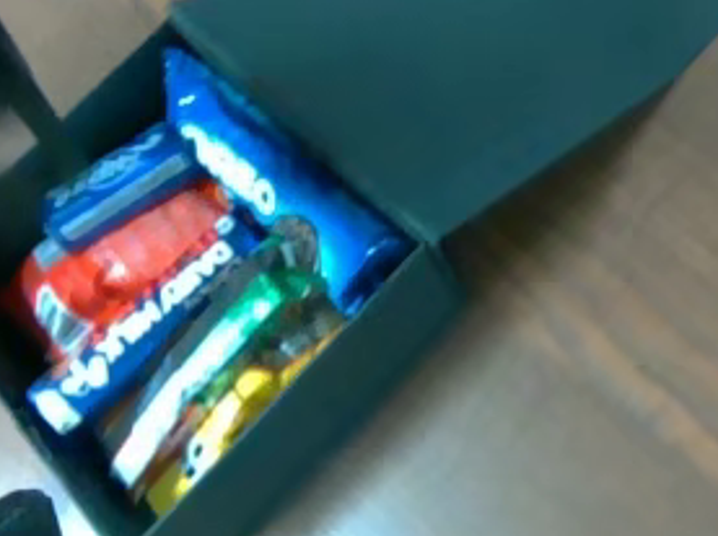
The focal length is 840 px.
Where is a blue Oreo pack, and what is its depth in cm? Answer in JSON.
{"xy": [348, 242], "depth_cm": 36.3}
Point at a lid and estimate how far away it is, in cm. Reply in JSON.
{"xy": [462, 34], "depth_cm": 44.5}
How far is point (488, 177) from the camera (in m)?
0.378
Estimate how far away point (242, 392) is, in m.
0.371
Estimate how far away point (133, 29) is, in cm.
53.7
